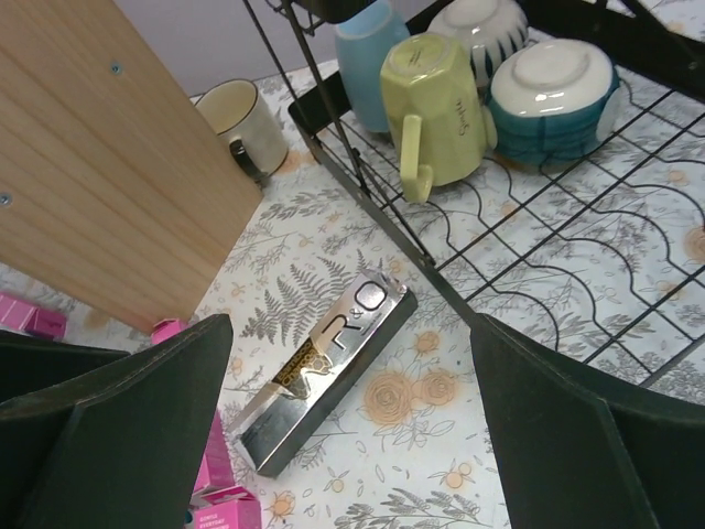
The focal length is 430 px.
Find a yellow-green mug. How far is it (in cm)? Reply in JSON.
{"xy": [430, 90], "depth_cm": 32.7}
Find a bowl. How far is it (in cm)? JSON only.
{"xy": [554, 94], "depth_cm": 34.2}
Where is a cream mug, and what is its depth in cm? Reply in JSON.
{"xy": [234, 107], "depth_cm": 47.3}
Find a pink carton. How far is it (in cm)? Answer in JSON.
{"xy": [216, 471], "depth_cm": 34.4}
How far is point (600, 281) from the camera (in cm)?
34.1
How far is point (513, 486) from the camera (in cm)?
10.9
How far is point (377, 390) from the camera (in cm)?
35.8
